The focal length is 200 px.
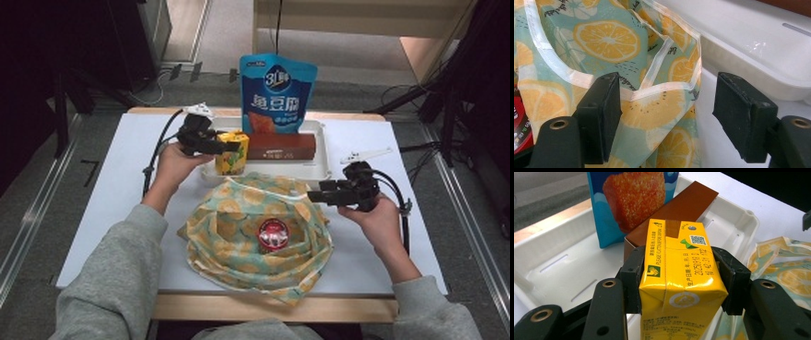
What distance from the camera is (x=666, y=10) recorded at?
6.99 inches

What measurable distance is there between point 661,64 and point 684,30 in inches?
1.81

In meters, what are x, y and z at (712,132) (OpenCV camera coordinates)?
(0.041, 0.040, 0.167)

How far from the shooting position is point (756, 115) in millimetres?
72

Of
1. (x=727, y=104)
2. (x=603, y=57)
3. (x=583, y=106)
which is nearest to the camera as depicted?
(x=583, y=106)

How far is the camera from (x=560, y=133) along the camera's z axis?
0.061 m

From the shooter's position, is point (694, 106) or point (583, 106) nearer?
point (583, 106)

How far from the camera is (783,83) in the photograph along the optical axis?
0.135m

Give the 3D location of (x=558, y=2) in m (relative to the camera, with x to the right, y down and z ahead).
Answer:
(-0.088, -0.069, 0.165)

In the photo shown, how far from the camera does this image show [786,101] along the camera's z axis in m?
0.163

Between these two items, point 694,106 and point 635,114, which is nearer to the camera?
point 635,114

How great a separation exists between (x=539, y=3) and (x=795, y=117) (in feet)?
0.590

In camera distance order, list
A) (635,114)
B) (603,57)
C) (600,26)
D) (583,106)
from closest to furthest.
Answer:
(583,106) → (635,114) → (603,57) → (600,26)

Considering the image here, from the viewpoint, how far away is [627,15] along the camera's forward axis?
0.183m

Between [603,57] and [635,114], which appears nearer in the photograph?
[635,114]

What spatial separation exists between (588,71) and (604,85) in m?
0.052

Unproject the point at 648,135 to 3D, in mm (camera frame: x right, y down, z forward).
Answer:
(-8, 28, 110)

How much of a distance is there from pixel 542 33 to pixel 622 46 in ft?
0.184

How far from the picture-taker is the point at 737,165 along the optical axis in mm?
152

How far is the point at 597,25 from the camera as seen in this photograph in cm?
16.5

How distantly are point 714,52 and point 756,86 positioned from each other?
1.73 inches

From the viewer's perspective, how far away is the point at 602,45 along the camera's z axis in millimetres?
150

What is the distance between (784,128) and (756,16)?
0.167m
